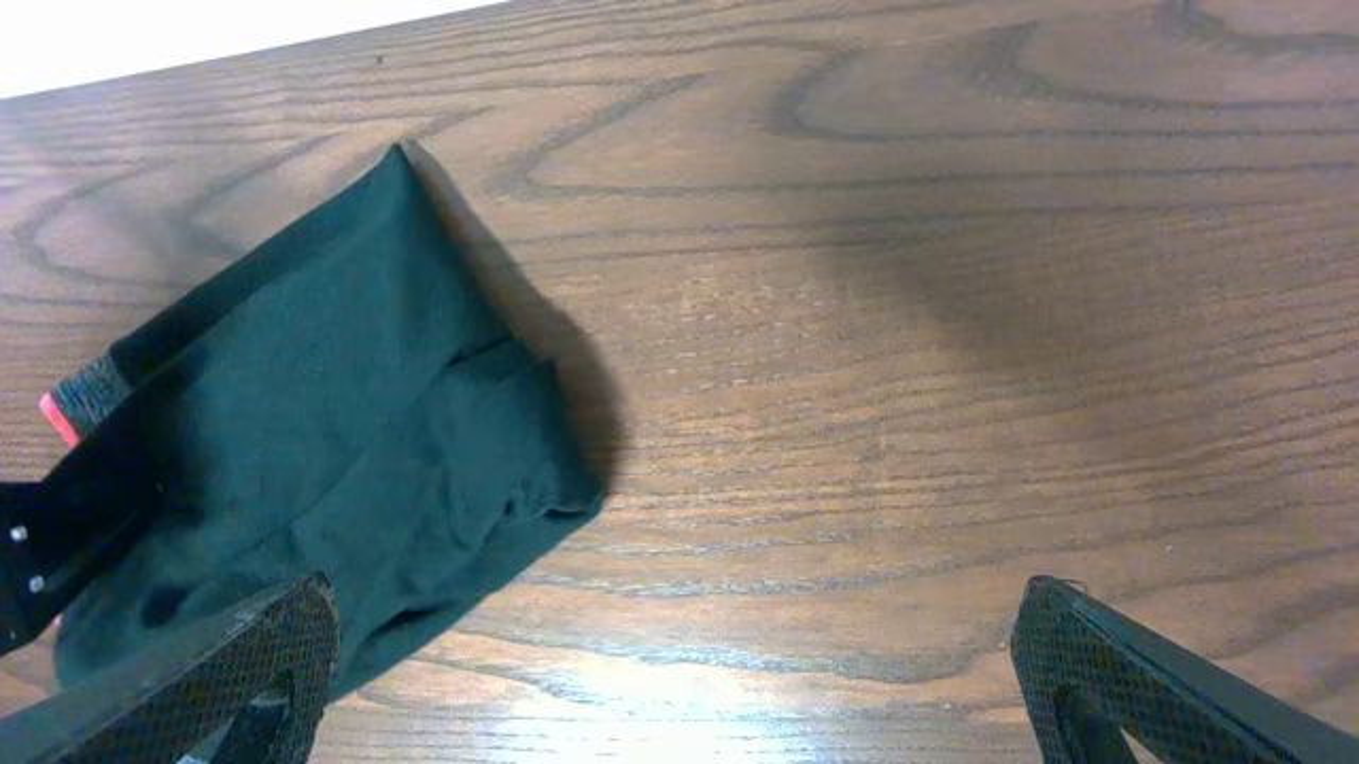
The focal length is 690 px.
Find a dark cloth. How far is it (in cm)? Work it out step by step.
Pixel: (332, 406)
Edge pixels: (57, 641), (505, 329)
Apparent size = sqrt((505 - 57)^2 + (641 - 329)^2) = 546 px
Real size ≈ 25.6 cm
Depth = focal length * real size / apparent size = 690 * 25.6 / 546 = 32.4 cm
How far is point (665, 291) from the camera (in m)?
0.312
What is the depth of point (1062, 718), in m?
0.085
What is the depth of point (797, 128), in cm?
31.5
